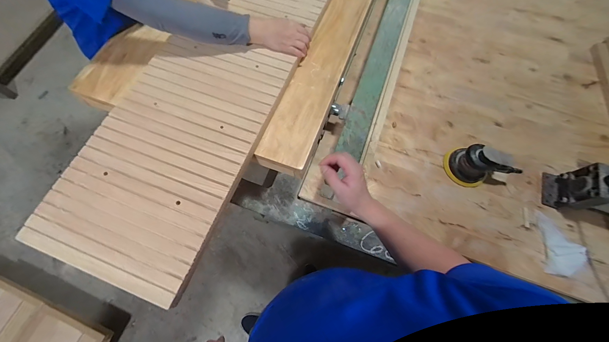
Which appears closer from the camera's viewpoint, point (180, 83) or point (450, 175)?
point (180, 83)

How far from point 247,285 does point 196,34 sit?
3.816ft

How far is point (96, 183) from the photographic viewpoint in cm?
50.2

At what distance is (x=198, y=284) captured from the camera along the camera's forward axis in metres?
1.301

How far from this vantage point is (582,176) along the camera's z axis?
2.183 feet

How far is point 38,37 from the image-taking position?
1680 mm

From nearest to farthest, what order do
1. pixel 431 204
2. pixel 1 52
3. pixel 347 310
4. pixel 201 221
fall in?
pixel 347 310
pixel 201 221
pixel 431 204
pixel 1 52

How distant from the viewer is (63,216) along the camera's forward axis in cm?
47.8

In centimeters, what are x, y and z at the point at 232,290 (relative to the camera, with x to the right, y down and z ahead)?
(-36.2, 60.1, 131.3)

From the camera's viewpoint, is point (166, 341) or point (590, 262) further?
point (166, 341)

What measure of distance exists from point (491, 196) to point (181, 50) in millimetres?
879

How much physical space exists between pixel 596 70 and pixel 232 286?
1.687 metres

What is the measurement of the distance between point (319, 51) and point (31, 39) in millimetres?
2123

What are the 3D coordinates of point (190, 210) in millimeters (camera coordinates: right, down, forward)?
(-212, 74, 484)

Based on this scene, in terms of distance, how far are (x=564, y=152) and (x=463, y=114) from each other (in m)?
0.309

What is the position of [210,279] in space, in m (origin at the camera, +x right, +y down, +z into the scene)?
(-0.475, 0.550, 1.318)

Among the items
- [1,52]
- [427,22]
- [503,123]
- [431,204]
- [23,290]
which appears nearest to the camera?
[431,204]

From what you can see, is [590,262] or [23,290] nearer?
[590,262]

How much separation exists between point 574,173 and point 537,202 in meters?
0.116

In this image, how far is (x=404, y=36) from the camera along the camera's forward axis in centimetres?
72.8

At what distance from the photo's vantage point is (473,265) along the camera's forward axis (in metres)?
0.360

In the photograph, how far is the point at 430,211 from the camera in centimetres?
68.0

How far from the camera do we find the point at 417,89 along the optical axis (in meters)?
0.836
